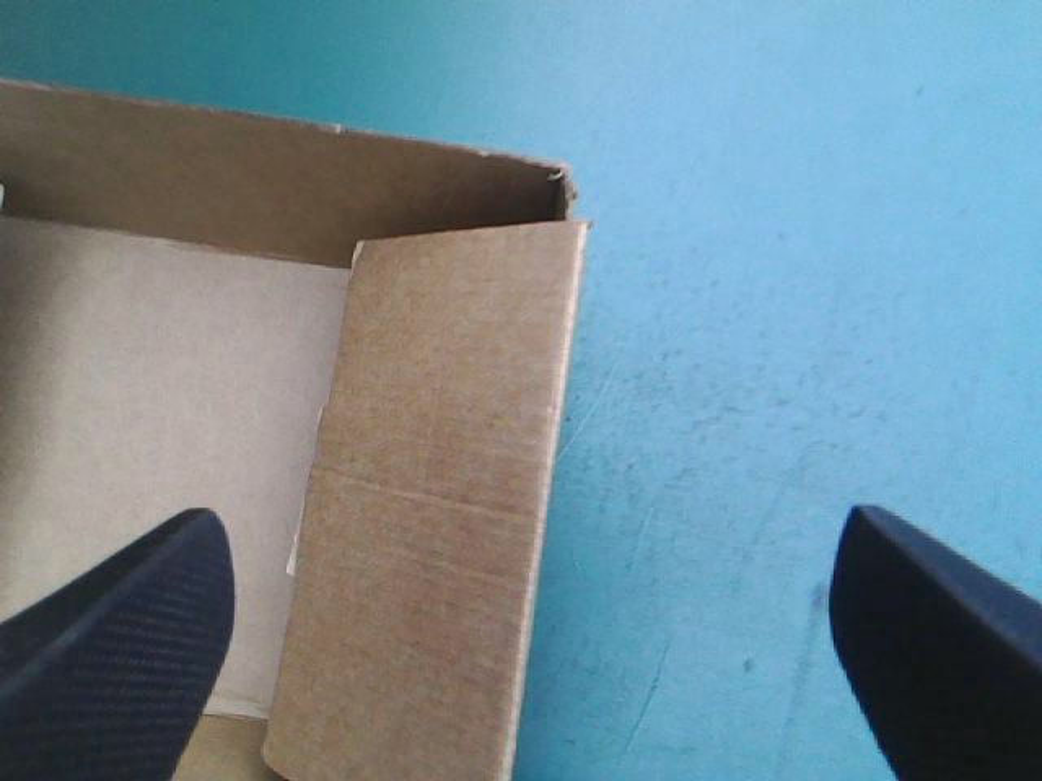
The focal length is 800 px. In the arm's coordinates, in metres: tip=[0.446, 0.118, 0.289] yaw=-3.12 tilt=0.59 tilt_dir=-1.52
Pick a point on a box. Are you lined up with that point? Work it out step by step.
Box: at (207, 178)
Spot straight below the gripper: (527, 554)
Error right in the picture ≈ -0.111 m
Error up in the picture ≈ 0.120 m
Picture right, in the arm's axes = (cos(yaw), sin(yaw)) = (cos(-3.12), sin(-3.12)) = (-1.000, -0.022)
Picture up, in the arm's axes = (-sin(yaw), cos(yaw)) = (0.022, -1.000)
Move = error right × picture right + error up × picture up = -0.111 × (-1.000, -0.022) + 0.120 × (0.022, -1.000) = (0.114, -0.118) m
Target = tip + move = (0.446, 0.118) + (0.114, -0.118) = (0.560, 0.000) m
Length of the move = √(0.114² + (-0.118)²) = 0.164 m
Lined up (within 0.02 m)? 0.164 ≥ 0.02, so no
